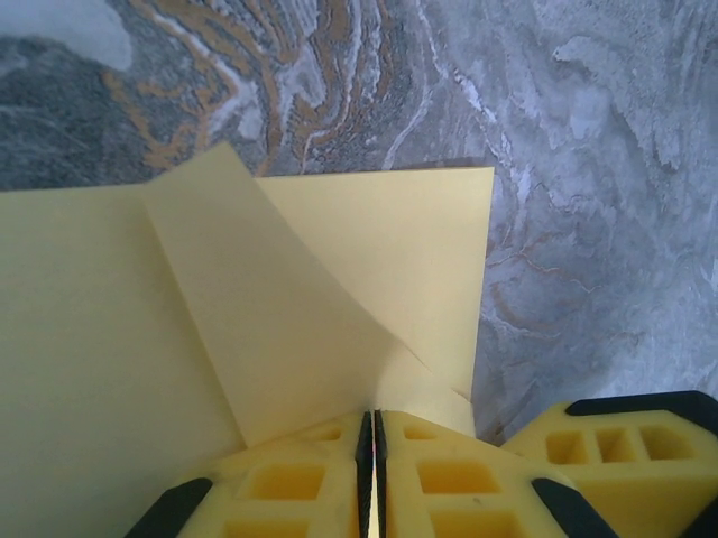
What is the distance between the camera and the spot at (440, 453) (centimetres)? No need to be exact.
approx. 7cm
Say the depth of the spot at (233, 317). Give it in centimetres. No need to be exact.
approx. 7cm
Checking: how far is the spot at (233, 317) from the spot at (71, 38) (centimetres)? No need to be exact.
approx. 4cm
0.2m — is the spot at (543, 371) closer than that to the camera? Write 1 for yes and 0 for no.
1
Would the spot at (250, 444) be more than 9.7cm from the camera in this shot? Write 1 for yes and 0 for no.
0
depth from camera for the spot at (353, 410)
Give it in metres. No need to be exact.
approx. 0.09m
